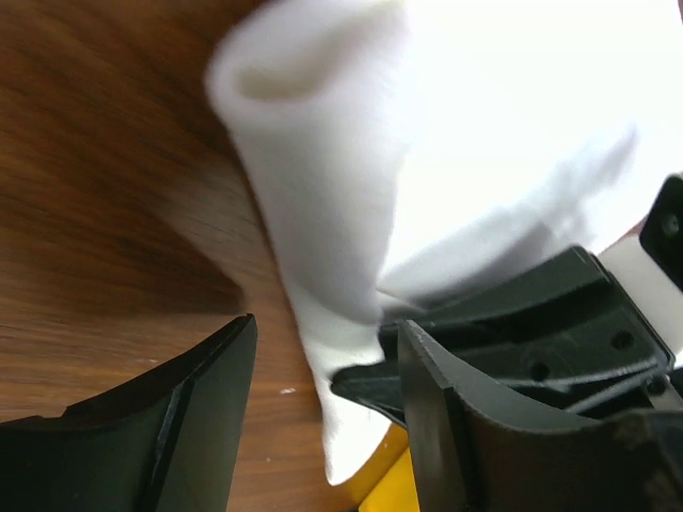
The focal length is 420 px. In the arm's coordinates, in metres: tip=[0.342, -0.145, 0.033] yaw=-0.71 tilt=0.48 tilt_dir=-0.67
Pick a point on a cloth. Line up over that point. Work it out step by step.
Cloth: pixel (430, 144)
Going straight down, the gripper lands at: (307, 296)
Gap right in the image ≈ 0.048 m
Gap up in the image ≈ 0.052 m
Image right, in the arm's axes = (cos(yaw), sin(yaw)) = (cos(-0.71), sin(-0.71)) = (0.758, -0.652)
Image up, in the arm's axes = (-sin(yaw), cos(yaw)) = (0.652, 0.758)
Move = gap right × image right + gap up × image up = 0.048 × (0.758, -0.652) + 0.052 × (0.652, 0.758) = (0.070, 0.008) m
New position = tip + move = (0.342, -0.145) + (0.070, 0.008) = (0.412, -0.137) m
Distance to move = √(0.070² + 0.008²) = 0.070 m
Lined up to begin with (within 0.02 m)? 0.070 ≥ 0.02, so no
